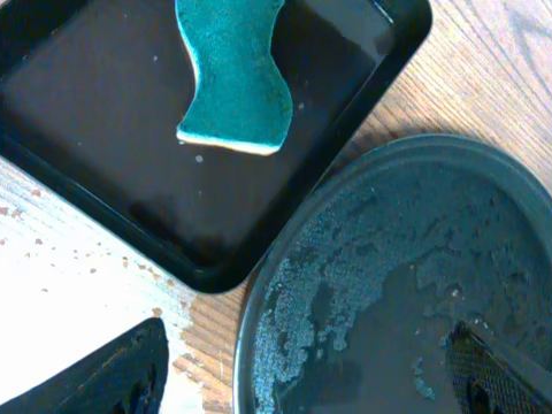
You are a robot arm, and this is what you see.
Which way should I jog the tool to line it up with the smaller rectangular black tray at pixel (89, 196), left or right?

That's left.

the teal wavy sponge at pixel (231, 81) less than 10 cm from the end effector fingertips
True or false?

false

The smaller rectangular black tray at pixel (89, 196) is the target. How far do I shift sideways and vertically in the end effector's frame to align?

Move the gripper 13 cm to the left and 2 cm down.

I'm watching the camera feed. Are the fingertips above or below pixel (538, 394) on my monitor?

In the 2D image, the fingertips are above pixel (538, 394).

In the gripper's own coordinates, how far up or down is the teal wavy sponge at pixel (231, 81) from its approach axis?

The up/down move of the end effector in its own frame that lines it up with the teal wavy sponge at pixel (231, 81) is 4 cm up.

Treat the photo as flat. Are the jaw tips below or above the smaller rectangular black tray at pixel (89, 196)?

The jaw tips appear below the smaller rectangular black tray at pixel (89, 196) in the photo.

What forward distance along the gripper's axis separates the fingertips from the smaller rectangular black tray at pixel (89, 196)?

Approximately 14 cm.

